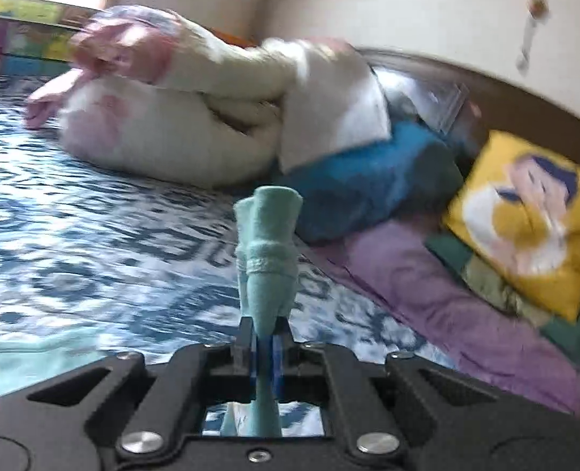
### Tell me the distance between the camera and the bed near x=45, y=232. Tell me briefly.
About 53.1 cm.

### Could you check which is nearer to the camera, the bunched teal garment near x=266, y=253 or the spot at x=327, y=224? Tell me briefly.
The bunched teal garment near x=266, y=253.

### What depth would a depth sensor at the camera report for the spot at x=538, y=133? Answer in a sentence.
It's roughly 89.3 cm from the lens.

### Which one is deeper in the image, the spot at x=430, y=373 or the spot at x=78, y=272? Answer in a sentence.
It's the spot at x=78, y=272.

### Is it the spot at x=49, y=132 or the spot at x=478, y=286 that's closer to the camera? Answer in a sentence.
The spot at x=478, y=286 sits closer.

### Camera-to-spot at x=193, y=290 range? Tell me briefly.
Around 55.5 cm.

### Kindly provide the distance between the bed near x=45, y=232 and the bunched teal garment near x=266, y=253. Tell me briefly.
About 53.7 cm, straight-line.

